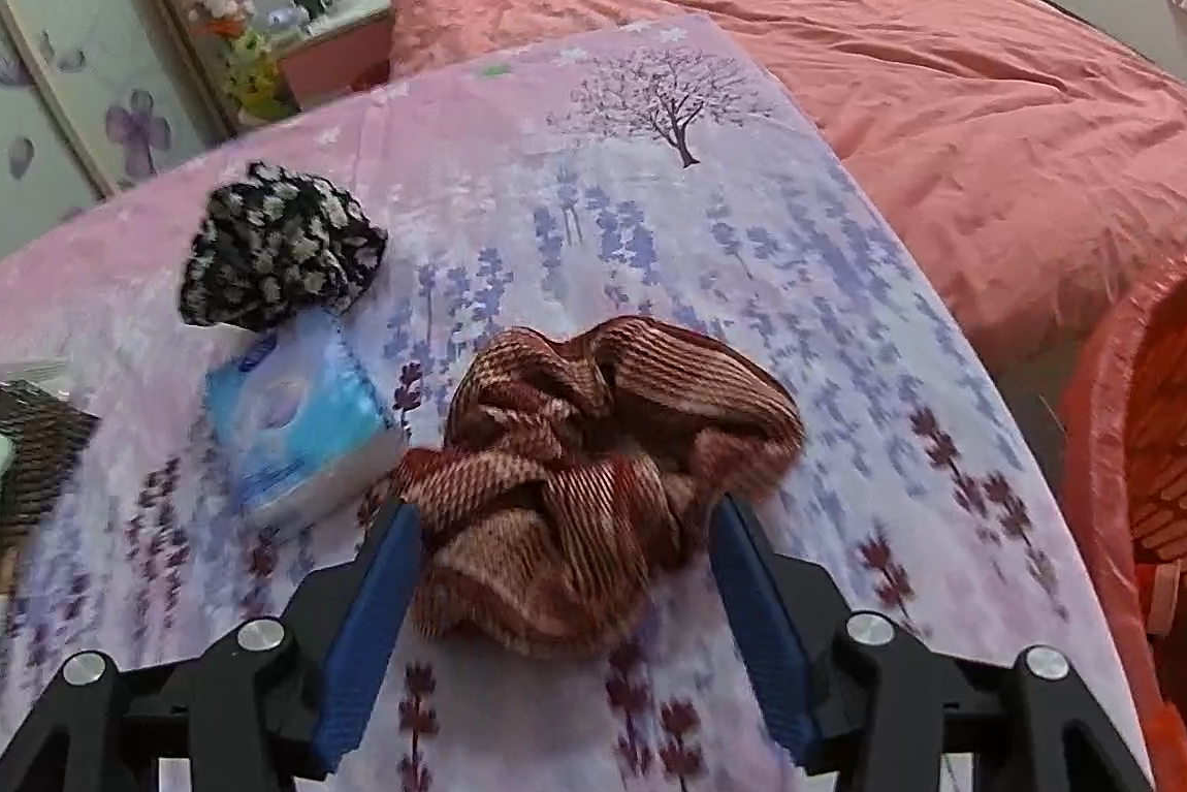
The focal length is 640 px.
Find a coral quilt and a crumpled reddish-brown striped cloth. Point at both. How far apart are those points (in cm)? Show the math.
Coral quilt: pixel (878, 21), depth ≈ 92.0 cm
Crumpled reddish-brown striped cloth: pixel (589, 462), depth ≈ 14.0 cm
Difference across the image ≈ 81.2 cm
Depth difference = 92.0 - 14.0 = 78.0 cm
Distance = √(difference across the image² + depth difference²) = √(81.2² + 78.0²) = 112.6 cm
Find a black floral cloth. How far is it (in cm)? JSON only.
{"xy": [276, 262], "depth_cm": 19.3}
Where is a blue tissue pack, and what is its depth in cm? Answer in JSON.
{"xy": [300, 432], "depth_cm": 16.7}
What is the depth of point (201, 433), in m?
0.21
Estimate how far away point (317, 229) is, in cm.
19.8
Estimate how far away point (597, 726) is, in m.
0.12
